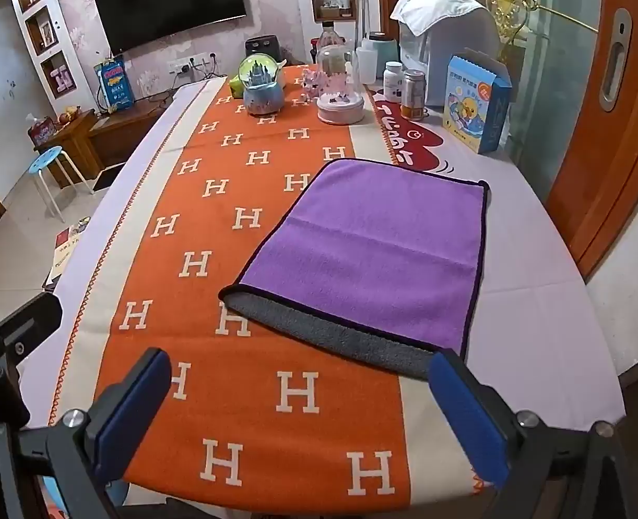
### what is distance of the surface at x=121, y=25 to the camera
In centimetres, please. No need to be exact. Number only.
154

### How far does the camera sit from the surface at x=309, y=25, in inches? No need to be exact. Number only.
68

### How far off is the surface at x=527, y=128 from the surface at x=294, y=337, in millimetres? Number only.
817

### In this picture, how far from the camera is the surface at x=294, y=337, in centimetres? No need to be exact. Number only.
36

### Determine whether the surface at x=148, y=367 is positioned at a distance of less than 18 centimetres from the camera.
Yes

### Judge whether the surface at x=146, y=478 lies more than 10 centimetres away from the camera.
Yes

